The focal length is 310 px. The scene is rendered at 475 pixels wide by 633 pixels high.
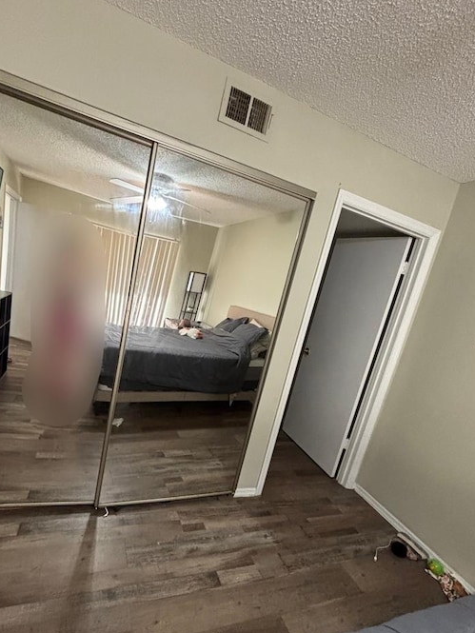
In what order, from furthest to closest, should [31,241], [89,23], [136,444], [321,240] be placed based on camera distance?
[136,444] → [321,240] → [31,241] → [89,23]

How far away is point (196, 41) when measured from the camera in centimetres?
153

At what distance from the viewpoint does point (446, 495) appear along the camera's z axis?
2.04 metres

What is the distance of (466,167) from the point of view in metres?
2.19

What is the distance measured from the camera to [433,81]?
1.52 metres

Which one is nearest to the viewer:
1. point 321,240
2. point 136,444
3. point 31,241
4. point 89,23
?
point 89,23

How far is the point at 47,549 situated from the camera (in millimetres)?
1454

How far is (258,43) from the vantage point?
148 centimetres

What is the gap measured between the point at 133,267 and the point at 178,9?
3.58 feet

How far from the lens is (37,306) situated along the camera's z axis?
1.67 metres

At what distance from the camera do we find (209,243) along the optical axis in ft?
7.21

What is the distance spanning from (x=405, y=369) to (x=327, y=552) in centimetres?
144

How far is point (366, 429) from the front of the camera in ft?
8.46

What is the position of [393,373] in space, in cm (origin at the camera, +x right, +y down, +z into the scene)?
(126, 48, 257)

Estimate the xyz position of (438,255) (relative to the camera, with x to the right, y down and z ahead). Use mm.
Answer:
(1490, -432, 2467)

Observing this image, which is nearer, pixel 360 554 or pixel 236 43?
pixel 236 43

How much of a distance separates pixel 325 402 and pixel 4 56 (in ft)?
9.94

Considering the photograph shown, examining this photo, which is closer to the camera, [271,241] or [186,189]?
[186,189]

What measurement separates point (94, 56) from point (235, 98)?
2.17ft

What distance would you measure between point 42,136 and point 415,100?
1865 millimetres

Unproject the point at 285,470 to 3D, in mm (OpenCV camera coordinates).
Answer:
(415, 1384, 2667)

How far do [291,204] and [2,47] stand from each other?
152 cm

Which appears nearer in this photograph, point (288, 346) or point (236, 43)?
point (236, 43)
